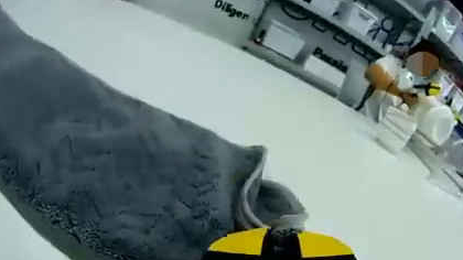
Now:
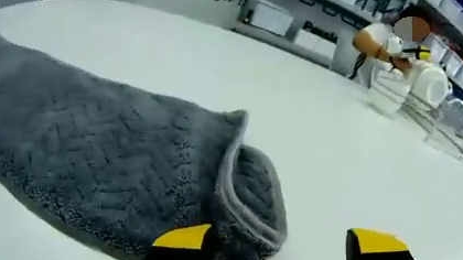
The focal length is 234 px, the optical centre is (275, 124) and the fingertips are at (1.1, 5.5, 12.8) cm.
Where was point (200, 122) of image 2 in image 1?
[221, 153]
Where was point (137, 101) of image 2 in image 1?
[155, 123]
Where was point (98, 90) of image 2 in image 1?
[113, 104]
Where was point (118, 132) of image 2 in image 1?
[136, 155]
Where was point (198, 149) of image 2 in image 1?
[222, 179]
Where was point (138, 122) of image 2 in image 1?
[158, 147]
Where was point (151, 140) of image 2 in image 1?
[172, 168]
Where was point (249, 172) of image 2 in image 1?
[270, 206]
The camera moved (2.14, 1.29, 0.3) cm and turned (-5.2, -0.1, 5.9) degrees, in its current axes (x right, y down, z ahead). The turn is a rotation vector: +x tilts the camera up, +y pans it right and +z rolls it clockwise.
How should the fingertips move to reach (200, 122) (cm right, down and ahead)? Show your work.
In image 1: (221, 153)
Lens distortion: small
With the camera's turn undone = (221, 153) rotated by (5.2, 0.1, -5.9) degrees = (224, 137)
Parallax in x = 224 - 200 = 24 px
Pixels from centre = 224 - 275 = -51 px
Depth = (focal length × move right - pixels from centre × move ahead) / parallax = (234 × 2.14 - (-51) × 0.3) / 24 = (500.76 - (-15.3)) / 24 = 516.06 / 24 = 21.5 cm
Right of the camera ≈ -7.2 cm
Down from the camera ≈ -0.1 cm
Offset = (right, down, depth) - fingertips = (-7.2, -0.1, 21.5) - (1.1, 5.5, 12.8) = (-8.3, -5.6, 8.7) cm
Is that point where the fingertips would close? no
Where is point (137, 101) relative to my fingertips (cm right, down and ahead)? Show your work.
In image 1: (155, 123)
Lens distortion: too large to triangulate
Estimated depth ≈ 21.2 cm
Right of the camera ≈ -14.4 cm
Down from the camera ≈ -2.3 cm
Offset = (right, down, depth) - fingertips = (-14.4, -2.3, 21.2) - (1.1, 5.5, 12.8) = (-15.5, -7.8, 8.4) cm
Is that point where the fingertips would close? no
